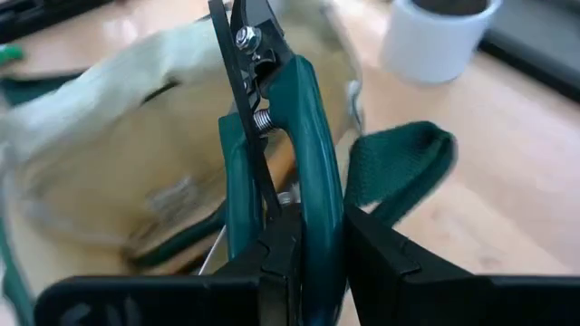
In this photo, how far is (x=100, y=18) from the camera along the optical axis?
431mm

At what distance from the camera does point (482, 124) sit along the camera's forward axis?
29.0cm

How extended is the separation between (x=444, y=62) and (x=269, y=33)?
0.253m

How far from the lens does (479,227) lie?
23.7 cm

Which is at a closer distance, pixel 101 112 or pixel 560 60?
pixel 101 112

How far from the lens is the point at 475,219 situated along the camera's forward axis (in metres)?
0.241

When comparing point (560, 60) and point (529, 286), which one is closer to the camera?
point (529, 286)

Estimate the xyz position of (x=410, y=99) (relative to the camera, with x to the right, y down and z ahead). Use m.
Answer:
(0.127, -0.071, 0.313)

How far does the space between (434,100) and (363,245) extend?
0.921ft

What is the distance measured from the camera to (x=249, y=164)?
0.111 metres

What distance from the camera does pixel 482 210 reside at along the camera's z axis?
24.4 cm

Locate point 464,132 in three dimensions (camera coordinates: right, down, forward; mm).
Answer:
(169, -32, 286)

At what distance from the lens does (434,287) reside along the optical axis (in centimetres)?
4.7

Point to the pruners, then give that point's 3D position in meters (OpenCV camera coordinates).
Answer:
(269, 123), at (-0.008, -0.016, 0.109)

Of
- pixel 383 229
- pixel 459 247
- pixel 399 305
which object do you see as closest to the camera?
pixel 399 305

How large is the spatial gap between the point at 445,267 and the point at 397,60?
307 millimetres

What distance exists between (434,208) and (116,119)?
246 millimetres

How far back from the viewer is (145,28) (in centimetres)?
41.1
